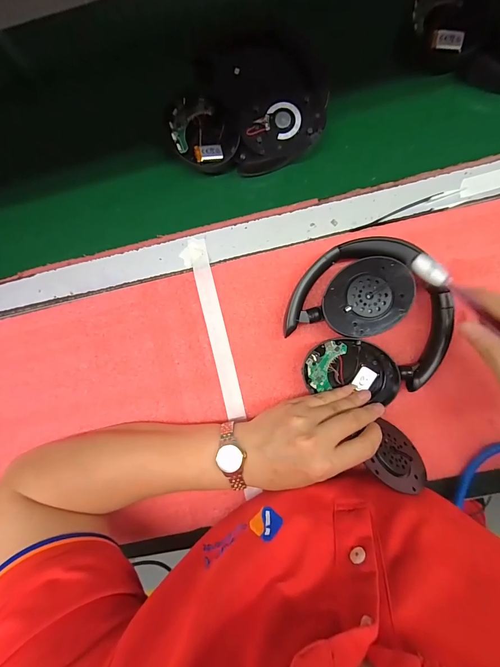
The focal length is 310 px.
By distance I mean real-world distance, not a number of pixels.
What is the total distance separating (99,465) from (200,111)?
37.6 cm

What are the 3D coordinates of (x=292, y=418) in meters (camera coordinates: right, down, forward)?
(0.035, 0.070, 0.258)

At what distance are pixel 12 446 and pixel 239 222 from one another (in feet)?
1.203

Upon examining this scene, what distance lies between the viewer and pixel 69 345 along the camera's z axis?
1.138 feet

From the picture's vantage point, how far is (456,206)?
32.5 centimetres

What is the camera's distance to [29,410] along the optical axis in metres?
0.358

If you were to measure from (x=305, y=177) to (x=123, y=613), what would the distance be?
0.423 metres

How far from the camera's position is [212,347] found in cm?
33.7

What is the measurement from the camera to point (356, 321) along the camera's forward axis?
0.298 meters

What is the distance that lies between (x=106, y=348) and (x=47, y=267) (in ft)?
0.411

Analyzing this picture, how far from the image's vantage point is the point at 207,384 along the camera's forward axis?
33.6 cm

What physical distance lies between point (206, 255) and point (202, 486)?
234 mm

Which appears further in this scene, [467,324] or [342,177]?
[342,177]

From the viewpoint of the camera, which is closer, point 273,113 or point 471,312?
point 471,312

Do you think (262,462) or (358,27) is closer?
(262,462)

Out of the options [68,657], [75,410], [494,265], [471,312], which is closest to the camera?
[68,657]

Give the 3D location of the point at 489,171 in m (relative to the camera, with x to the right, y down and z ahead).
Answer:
(0.253, -0.171, 0.330)

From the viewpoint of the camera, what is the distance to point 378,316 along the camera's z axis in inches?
11.66

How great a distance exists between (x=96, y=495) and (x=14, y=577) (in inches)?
2.76

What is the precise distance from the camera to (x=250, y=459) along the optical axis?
272mm

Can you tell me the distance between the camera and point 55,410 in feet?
1.162

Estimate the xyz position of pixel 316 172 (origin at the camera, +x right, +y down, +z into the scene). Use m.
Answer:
(0.074, -0.179, 0.348)

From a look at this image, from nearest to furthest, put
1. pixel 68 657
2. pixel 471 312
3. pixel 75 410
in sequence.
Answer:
pixel 68 657 < pixel 471 312 < pixel 75 410
